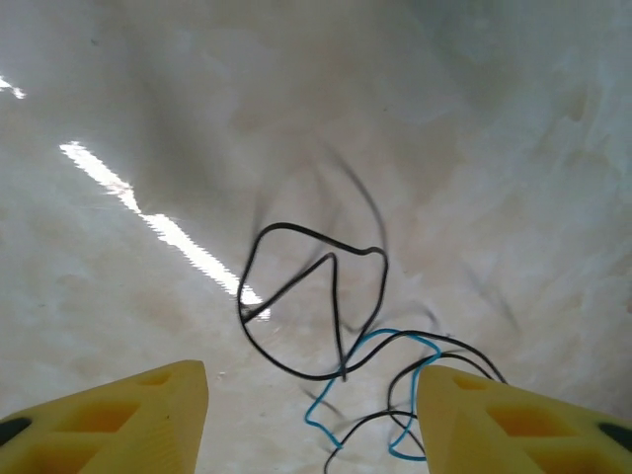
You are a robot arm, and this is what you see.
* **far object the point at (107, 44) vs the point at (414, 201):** the point at (414, 201)
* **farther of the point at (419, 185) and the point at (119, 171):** the point at (419, 185)
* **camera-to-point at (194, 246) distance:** 5.1 in
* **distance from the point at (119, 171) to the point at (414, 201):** 3.8 in
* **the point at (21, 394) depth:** 5.7 in
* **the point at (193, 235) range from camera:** 5.0 in
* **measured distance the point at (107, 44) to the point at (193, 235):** 2.3 in
